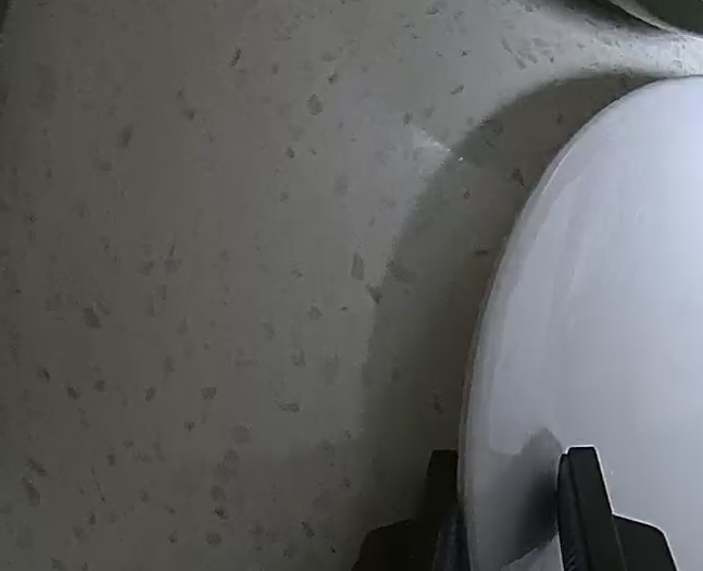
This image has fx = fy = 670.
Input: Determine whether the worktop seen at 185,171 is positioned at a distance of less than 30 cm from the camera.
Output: Yes
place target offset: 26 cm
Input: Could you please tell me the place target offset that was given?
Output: 26 cm
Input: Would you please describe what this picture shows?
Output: A black gripper has its fingers on either side of the edge of a smooth white object with a curved rim, over a speckled grey surface.
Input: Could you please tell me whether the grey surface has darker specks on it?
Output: Yes, the grey surface is scattered with darker specks.
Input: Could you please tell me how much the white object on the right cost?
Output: The photo can't show that.
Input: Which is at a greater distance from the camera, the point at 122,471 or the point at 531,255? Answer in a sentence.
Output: The point at 531,255 is more distant.
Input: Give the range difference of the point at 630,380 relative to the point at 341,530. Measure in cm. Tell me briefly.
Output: Roughly 2.2 cm.
